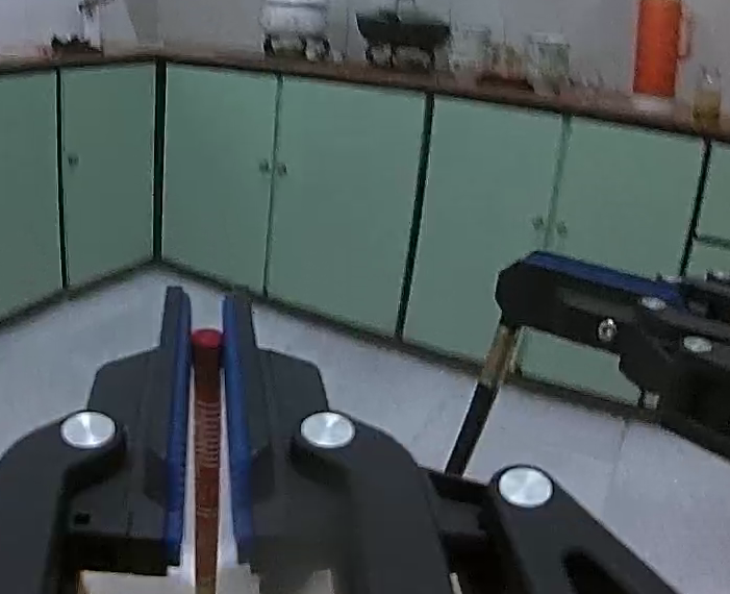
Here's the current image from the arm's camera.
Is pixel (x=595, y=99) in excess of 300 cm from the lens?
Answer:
No
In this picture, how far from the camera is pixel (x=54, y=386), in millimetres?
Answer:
Somewhere near 1510 mm.
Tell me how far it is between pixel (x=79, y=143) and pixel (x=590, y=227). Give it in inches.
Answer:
Roughly 58.3 in in a straight line.
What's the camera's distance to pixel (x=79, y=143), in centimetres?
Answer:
I'd estimate 175.6 cm.
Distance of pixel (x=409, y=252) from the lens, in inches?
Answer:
Pixel (x=409, y=252) sits about 70.8 in away.
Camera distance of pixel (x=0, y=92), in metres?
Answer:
Roughly 1.424 m from the viewpoint.
